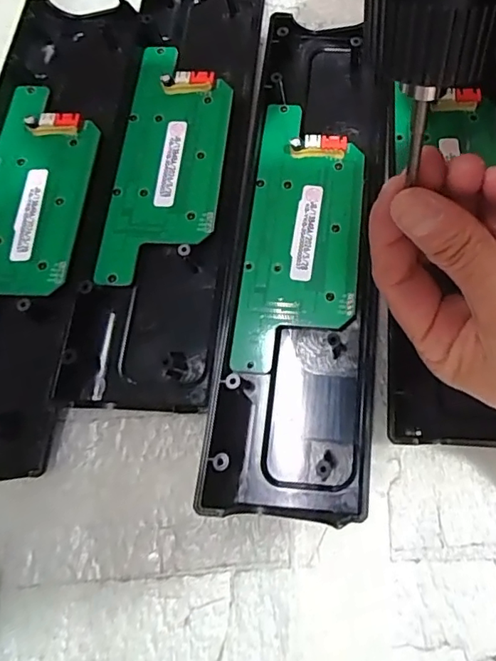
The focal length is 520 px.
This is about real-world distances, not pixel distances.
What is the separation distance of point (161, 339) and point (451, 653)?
175 millimetres

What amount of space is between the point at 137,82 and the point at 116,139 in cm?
3.5

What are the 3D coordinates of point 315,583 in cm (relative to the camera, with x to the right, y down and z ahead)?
(3.1, 9.7, 23.5)

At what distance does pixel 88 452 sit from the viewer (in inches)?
10.40

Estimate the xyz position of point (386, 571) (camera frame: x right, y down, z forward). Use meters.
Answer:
(0.060, 0.094, 0.232)

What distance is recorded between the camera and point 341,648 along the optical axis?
0.756 feet

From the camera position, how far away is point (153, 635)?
0.805 ft

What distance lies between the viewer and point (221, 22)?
285mm

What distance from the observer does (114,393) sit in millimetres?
257

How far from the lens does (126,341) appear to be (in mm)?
263

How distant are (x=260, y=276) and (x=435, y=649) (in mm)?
164

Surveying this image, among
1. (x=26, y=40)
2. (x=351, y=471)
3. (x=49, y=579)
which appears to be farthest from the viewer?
(x=26, y=40)

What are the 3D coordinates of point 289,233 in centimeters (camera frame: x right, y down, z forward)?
(2.1, -5.0, 24.9)

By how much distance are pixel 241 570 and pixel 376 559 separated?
0.182 ft

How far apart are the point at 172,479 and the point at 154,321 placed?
7.0cm

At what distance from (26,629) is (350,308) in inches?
7.14

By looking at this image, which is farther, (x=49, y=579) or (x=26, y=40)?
(x=26, y=40)

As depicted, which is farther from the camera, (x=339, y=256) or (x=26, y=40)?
(x=26, y=40)

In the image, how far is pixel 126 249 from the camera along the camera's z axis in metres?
0.264

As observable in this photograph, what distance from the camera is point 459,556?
0.740ft

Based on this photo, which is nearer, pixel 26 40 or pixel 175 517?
pixel 175 517

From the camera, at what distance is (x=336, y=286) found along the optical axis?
0.240 meters

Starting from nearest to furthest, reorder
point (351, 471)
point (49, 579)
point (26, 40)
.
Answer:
1. point (351, 471)
2. point (49, 579)
3. point (26, 40)
